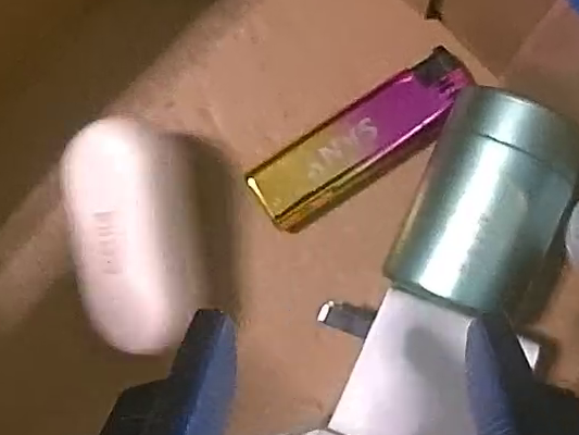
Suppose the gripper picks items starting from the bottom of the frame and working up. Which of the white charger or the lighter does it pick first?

The white charger.

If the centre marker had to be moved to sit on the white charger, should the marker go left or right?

Right.

